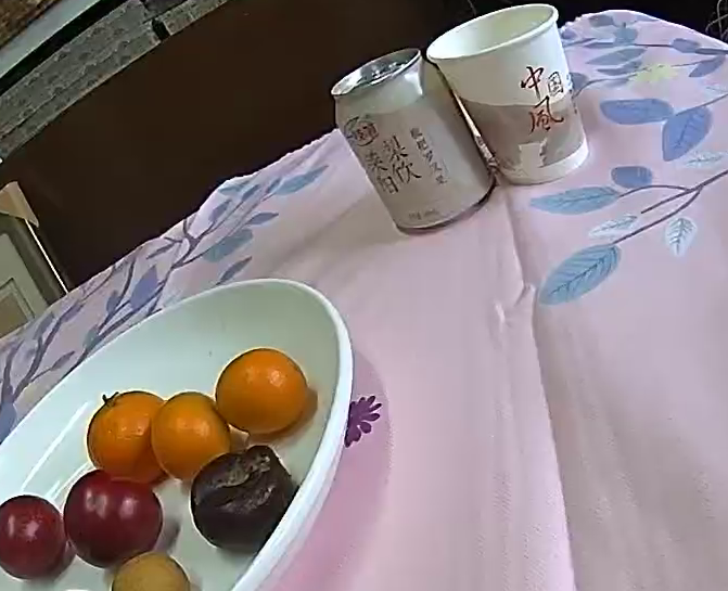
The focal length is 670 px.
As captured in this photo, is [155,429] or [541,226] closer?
[155,429]

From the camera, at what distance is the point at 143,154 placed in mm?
1142

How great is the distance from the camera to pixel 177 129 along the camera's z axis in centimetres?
112.9

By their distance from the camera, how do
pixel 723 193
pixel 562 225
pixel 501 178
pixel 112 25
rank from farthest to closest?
1. pixel 112 25
2. pixel 501 178
3. pixel 562 225
4. pixel 723 193

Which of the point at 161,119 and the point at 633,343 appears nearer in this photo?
the point at 633,343

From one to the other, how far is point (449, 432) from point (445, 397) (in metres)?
0.019

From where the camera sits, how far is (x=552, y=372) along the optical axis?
23.9 cm

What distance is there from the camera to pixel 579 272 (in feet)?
0.897

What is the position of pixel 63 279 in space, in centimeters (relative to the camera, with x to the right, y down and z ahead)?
(-56.0, -4.8, 117.1)

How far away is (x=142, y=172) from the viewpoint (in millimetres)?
1155

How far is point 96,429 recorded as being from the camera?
11.32 inches

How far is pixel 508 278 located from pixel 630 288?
65 mm

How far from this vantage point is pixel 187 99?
1.108 meters

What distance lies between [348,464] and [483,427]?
0.057 metres

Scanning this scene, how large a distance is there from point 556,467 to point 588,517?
0.024 m

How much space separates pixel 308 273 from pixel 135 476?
16.8 centimetres

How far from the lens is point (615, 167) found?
32.7 cm

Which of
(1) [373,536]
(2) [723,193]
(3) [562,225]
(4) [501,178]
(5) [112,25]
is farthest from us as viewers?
(5) [112,25]

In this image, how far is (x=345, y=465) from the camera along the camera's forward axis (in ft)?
0.840

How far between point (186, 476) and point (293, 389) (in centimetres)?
5.9

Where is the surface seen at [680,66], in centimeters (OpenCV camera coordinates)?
(19.9, -15.4, 37.6)

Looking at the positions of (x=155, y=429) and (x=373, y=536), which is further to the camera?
(x=155, y=429)

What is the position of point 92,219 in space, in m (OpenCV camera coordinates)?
(-0.502, -0.158, 1.183)
